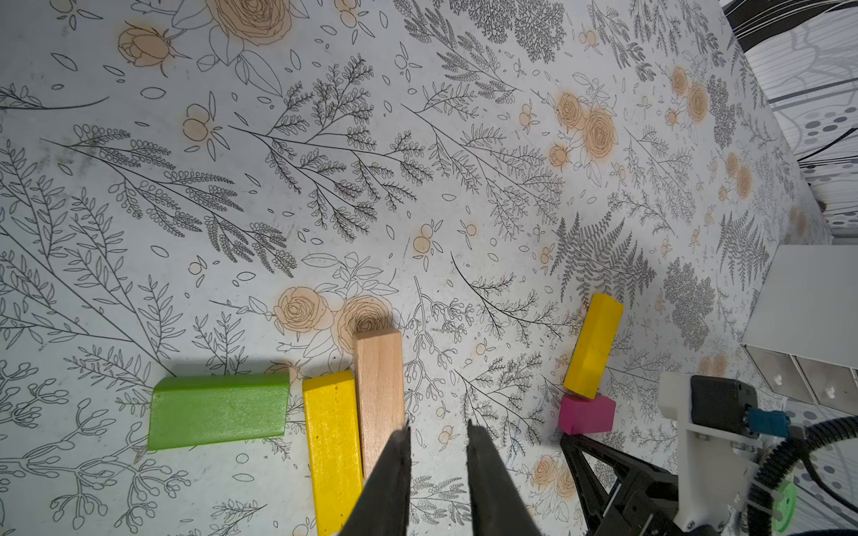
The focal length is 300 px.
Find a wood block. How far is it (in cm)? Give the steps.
Pixel: (380, 390)
Edges: (358, 404), (404, 402)
Size in pixels = √((404 − 358)² + (404 − 402)²) = 46 px
Physical size ≈ 3.1 cm
Depth = focal length × physical size / size in pixels = 300 × 3.1 / 46 = 20.2 cm
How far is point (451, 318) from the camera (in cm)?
23.1
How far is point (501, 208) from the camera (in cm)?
24.2
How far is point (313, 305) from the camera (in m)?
0.189
